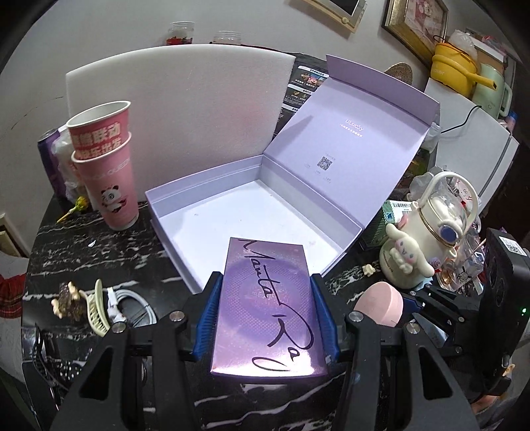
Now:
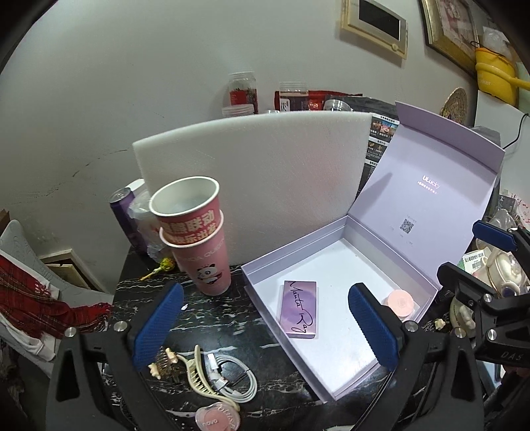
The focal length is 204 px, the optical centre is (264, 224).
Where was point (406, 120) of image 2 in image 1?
[336, 74]
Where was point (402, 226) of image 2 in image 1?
[320, 163]
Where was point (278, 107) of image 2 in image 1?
hidden
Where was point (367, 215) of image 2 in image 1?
[283, 153]
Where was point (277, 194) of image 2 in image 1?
[188, 121]
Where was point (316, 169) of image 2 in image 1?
[230, 100]
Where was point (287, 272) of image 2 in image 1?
[195, 206]
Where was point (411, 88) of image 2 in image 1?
[355, 60]
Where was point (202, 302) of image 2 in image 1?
[109, 238]
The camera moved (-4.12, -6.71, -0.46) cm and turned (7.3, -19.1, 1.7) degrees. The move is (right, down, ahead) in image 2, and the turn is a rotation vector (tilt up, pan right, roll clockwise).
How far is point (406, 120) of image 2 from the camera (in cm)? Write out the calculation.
Match in image 1: (336, 74)
Lens distortion: too large to triangulate
Estimated depth ~ 27.8 cm
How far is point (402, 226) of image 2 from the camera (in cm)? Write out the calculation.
Match in image 1: (320, 163)
Lens distortion: too large to triangulate
Estimated depth ~ 27.7 cm
